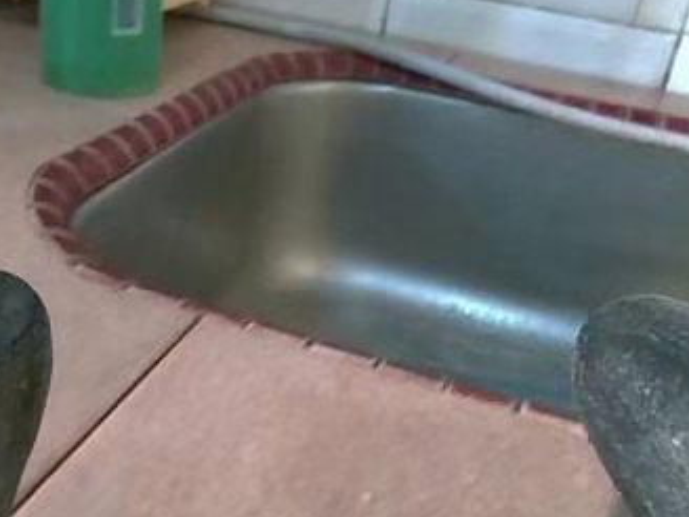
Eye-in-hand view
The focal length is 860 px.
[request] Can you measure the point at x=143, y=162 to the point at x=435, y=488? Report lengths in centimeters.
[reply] 22 centimeters
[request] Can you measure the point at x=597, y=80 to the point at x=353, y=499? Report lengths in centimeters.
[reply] 45 centimeters
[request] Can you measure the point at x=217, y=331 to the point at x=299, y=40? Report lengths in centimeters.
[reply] 36 centimeters
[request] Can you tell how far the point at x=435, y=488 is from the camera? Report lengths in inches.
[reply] 8 inches
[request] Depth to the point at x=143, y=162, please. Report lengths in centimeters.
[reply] 37 centimeters
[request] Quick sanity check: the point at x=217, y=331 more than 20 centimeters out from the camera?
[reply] Yes
